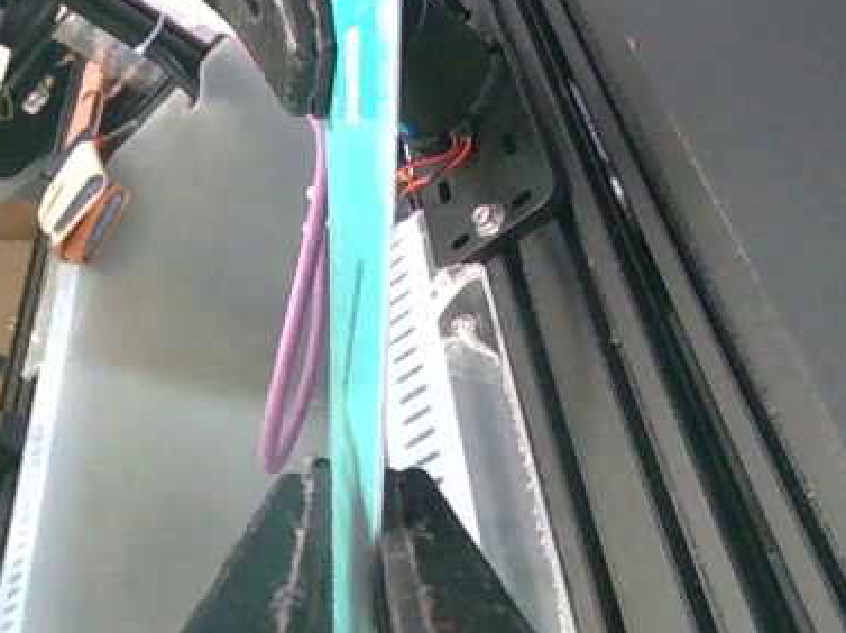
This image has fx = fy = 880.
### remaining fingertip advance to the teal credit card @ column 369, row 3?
3.5 centimetres.

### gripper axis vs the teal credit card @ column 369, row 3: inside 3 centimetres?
No.

